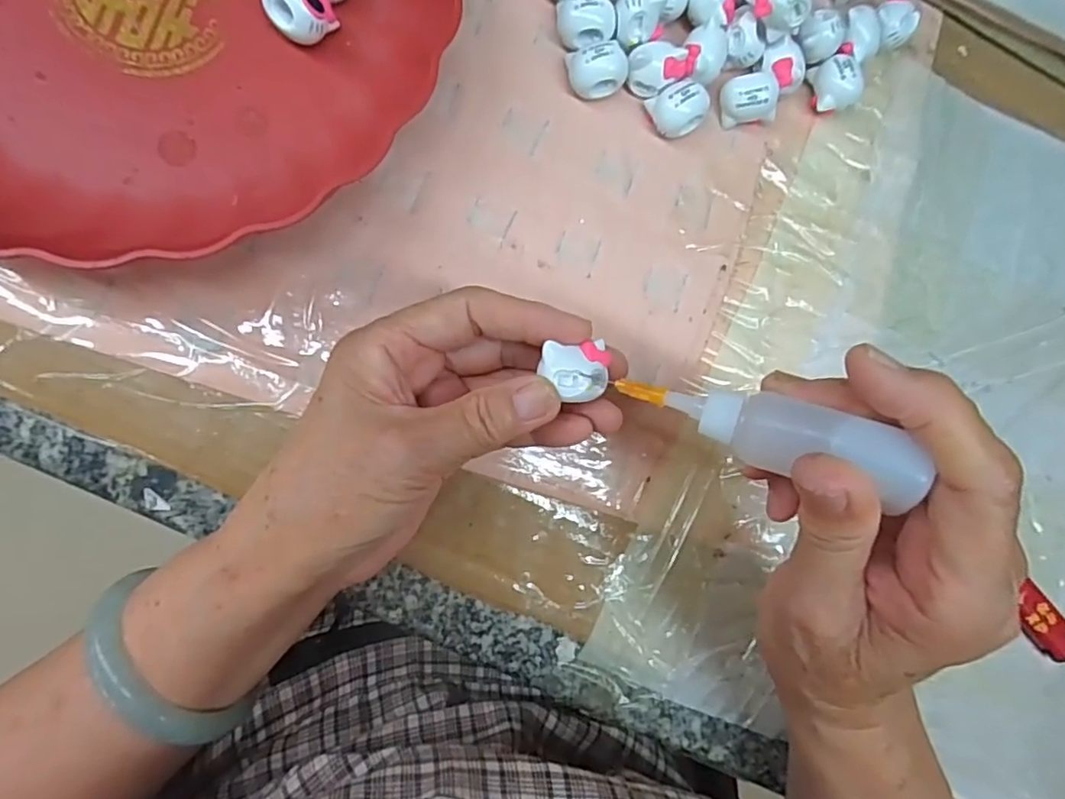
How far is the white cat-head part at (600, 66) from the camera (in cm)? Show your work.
Edge pixels: (565, 67), (628, 67)
Actual size ≈ 2.8 cm
Size in pixels = 628 - 565 = 63 px
Focal length ≈ 600 px
Depth = focal length × actual size / size in pixels = 600 × 2.8 / 63 = 26.7 cm
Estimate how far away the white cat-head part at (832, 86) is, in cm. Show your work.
Edge pixels: (838, 52), (838, 111)
Actual size ≈ 2.8 cm
Size in pixels = 111 - 52 = 59 px
Depth = focal length × actual size / size in pixels = 600 × 2.8 / 59 = 28.5 cm
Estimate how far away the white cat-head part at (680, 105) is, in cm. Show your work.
Edge pixels: (653, 125), (708, 93)
Actual size ≈ 3.0 cm
Size in pixels = √((708 - 653)² + (125 - 93)²) = 64 px
Depth = focal length × actual size / size in pixels = 600 × 3.0 / 64 = 28.1 cm
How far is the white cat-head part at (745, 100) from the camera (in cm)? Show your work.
Edge pixels: (719, 100), (778, 100)
Actual size ≈ 2.8 cm
Size in pixels = 778 - 719 = 59 px
Depth = focal length × actual size / size in pixels = 600 × 2.8 / 59 = 28.5 cm
